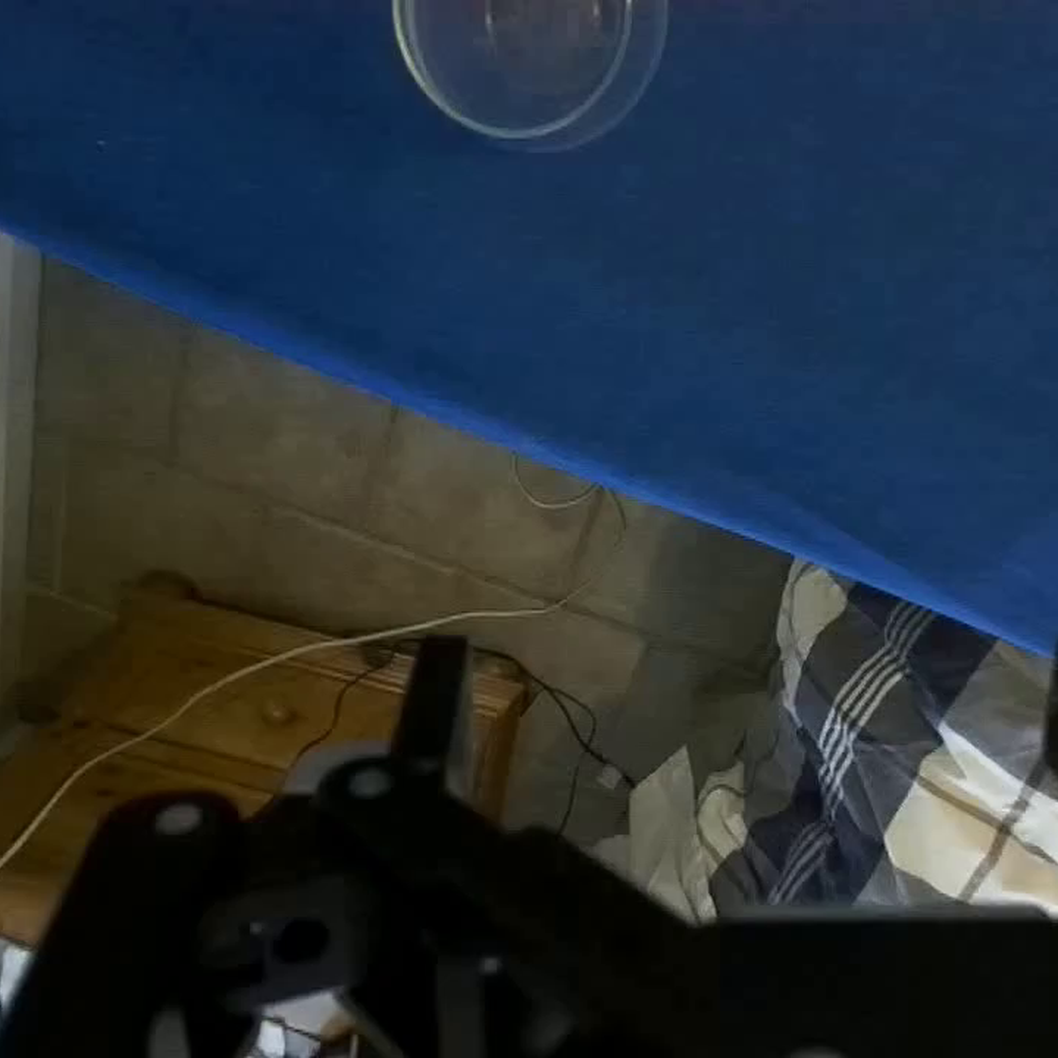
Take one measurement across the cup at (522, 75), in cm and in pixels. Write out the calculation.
Real span ≈ 9.4 cm
Edges: (412, 75), (654, 75)
Apparent span = 654 − 412 = 242 px
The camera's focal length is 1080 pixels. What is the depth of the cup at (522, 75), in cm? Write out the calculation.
Distance from the camera = focal length × real span / apparent span = 1080 × 9.4 / 242 = 42.0 cm
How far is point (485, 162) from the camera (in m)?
0.448
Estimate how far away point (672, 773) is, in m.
1.385
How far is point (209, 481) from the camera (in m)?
1.715
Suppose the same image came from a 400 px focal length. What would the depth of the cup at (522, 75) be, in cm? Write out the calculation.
Distance from the camera = focal length × real span / apparent span = 400 × 9.4 / 242 = 15.5 cm
